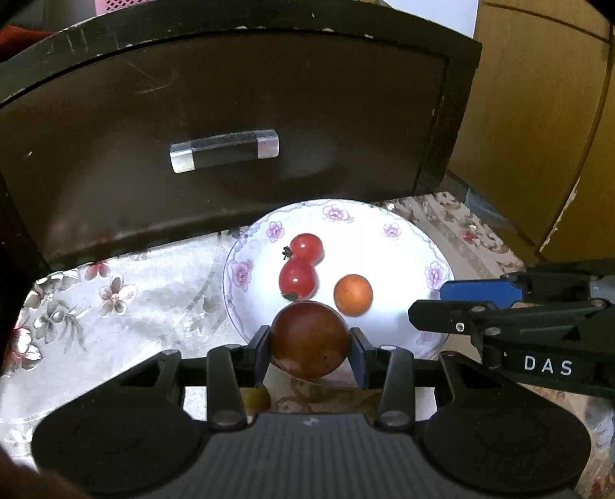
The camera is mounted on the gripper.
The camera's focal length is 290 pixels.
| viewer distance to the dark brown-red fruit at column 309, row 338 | 125 mm |
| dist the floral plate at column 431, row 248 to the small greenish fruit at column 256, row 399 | 187 mm |
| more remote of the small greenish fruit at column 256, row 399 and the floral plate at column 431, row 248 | The floral plate |
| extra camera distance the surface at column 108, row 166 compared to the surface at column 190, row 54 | 35 mm |
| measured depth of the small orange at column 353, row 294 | 210 mm |
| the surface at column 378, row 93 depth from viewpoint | 231 mm |
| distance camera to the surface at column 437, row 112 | 261 mm |
